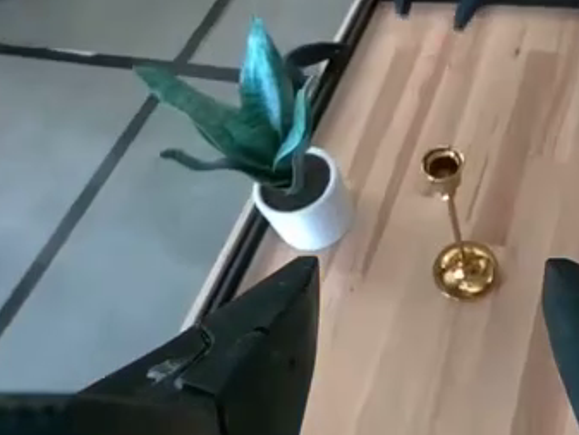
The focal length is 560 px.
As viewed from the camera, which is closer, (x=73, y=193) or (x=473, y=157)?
(x=473, y=157)

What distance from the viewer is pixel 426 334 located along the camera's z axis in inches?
21.44

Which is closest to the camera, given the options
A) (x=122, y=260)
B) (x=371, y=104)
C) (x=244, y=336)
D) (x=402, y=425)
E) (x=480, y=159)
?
(x=244, y=336)

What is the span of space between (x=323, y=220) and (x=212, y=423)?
54.6 centimetres

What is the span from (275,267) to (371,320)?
13.4cm

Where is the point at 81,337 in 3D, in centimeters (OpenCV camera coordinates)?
(-63.6, 37.4, 188.1)

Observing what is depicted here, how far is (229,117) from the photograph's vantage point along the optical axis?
0.52m

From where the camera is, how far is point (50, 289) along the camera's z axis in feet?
6.71

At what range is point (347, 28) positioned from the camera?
81.5 centimetres

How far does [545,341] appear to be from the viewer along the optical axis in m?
0.50

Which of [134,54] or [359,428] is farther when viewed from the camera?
[134,54]

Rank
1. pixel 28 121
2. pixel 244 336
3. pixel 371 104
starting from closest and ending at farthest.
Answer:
pixel 244 336 → pixel 371 104 → pixel 28 121

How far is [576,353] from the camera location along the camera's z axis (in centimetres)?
8.5

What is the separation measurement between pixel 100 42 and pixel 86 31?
0.494ft

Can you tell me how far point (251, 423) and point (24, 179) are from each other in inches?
101.23

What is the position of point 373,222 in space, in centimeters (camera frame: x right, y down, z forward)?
(9.8, 0.6, 63.7)

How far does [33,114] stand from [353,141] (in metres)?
2.31

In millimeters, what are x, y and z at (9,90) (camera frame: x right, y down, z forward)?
(-1292, -601, 2826)

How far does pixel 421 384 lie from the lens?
52.1 centimetres

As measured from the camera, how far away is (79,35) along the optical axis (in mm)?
2908

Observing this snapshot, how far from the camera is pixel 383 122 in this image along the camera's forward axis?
2.335ft

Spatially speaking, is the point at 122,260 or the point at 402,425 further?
the point at 122,260
